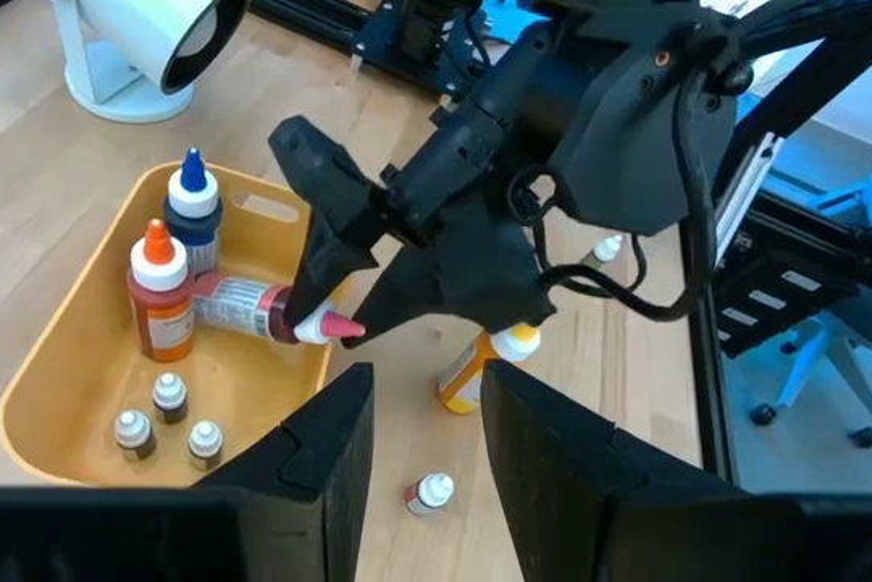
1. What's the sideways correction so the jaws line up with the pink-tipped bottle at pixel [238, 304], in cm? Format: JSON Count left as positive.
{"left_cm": 9.6}
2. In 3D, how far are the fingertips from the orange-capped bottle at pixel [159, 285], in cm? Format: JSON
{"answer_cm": 20.7}
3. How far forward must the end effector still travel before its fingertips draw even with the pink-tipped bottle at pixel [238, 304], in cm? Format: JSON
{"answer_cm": 20.1}
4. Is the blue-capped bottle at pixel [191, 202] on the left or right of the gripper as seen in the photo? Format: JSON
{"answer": "left"}
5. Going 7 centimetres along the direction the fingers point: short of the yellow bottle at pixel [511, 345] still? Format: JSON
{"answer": true}
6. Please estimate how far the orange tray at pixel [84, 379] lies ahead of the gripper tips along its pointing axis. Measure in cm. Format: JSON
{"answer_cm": 15.8}
